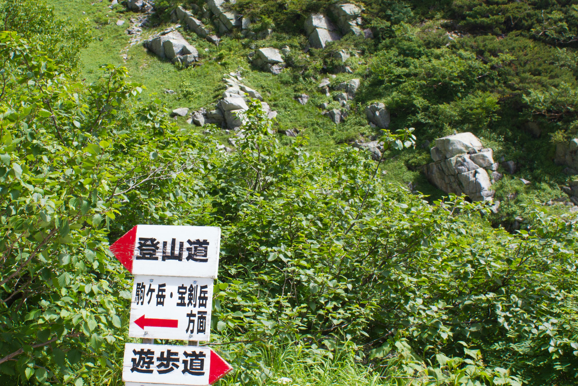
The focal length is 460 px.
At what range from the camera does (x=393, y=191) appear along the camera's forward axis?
6.47 meters

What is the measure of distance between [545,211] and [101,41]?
68.8ft

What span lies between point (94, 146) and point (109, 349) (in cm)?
147

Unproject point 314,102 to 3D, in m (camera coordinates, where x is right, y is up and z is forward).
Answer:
(1.00, 3.73, 18.90)

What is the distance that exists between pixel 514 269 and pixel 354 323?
1.76 meters

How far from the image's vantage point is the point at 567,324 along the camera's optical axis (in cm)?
455

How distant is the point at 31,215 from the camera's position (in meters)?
2.52

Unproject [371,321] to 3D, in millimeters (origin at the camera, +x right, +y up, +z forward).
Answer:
(844, -1339, 4961)

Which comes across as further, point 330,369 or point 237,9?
point 237,9

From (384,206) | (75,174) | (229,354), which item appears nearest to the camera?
(75,174)

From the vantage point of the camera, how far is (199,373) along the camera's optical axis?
8.68ft

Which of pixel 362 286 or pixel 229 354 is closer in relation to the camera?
pixel 229 354

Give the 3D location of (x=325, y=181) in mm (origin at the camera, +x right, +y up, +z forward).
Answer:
(459, 156, 6002)

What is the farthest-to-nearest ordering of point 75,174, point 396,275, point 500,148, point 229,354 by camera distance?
point 500,148 → point 396,275 → point 229,354 → point 75,174

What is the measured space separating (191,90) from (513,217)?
40.2 feet

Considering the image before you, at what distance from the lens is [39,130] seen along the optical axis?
3.27 meters

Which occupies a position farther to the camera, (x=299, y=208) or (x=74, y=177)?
(x=299, y=208)

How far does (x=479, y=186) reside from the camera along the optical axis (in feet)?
50.6

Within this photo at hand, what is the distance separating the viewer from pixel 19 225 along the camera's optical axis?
7.68 feet

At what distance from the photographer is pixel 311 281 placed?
4.30 metres

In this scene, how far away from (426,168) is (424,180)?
1.67 ft

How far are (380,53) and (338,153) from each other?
15.2 metres

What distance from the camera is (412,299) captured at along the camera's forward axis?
14.8 ft
